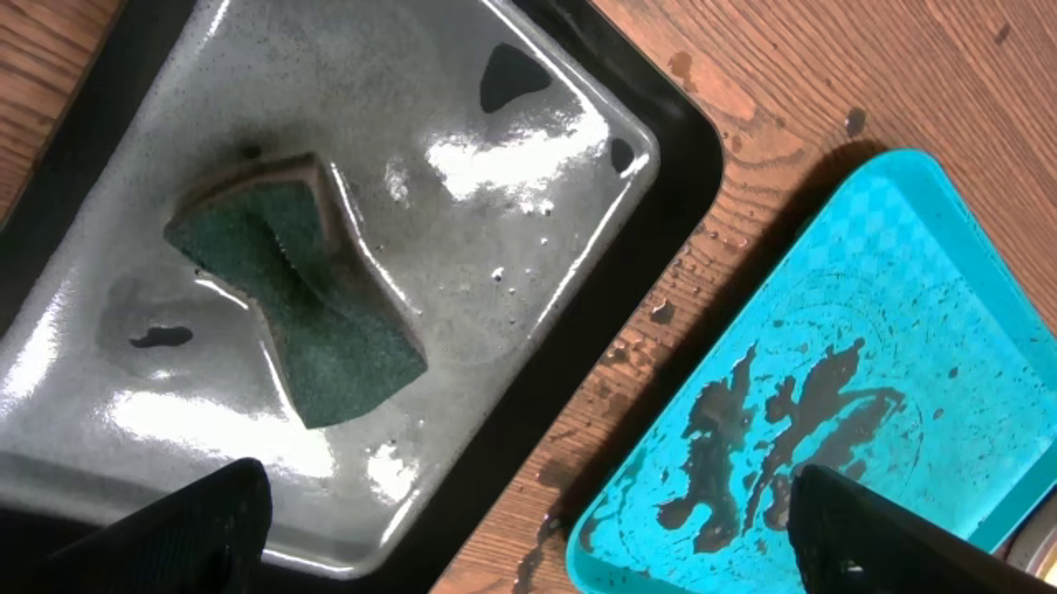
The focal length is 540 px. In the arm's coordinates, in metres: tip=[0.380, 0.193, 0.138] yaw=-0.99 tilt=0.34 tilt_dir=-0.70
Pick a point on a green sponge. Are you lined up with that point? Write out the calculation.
Green sponge: at (248, 233)
Spot straight below the gripper: (418, 267)
Gap right in the image ≈ -0.055 m
Gap up in the image ≈ 0.024 m
Image right, in the arm's axes = (cos(yaw), sin(yaw)) = (cos(-0.99), sin(-0.99)) = (0.549, -0.836)
Image up, in the arm's axes = (-sin(yaw), cos(yaw)) = (0.836, 0.549)
Move = gap right · image right + gap up · image up = -0.055 · (0.549, -0.836) + 0.024 · (0.836, 0.549) = (-0.010, 0.059) m
Goal = tip + move = (0.380, 0.193) + (-0.010, 0.059) = (0.370, 0.252) m
Length of the move = √((-0.010)² + 0.059²) = 0.060 m
Lined up (within 0.02 m)? 0.060 ≥ 0.02, so no
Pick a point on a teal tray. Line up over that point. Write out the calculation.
Teal tray: at (876, 372)
Spot straight below the gripper: (418, 267)
Gap right in the image ≈ 0.282 m
Gap up in the image ≈ -0.097 m
Image right, in the arm's axes = (cos(yaw), sin(yaw)) = (cos(-0.99), sin(-0.99)) = (0.549, -0.836)
Image up, in the arm's axes = (-sin(yaw), cos(yaw)) = (0.836, 0.549)
Move = gap right · image right + gap up · image up = 0.282 · (0.549, -0.836) + (-0.097) · (0.836, 0.549) = (0.074, -0.289) m
Goal = tip + move = (0.380, 0.193) + (0.074, -0.289) = (0.454, -0.096) m
Length of the move = √(0.074² + (-0.289)²) = 0.298 m
Lined up to begin with (within 0.02 m)? 0.298 ≥ 0.02, so no
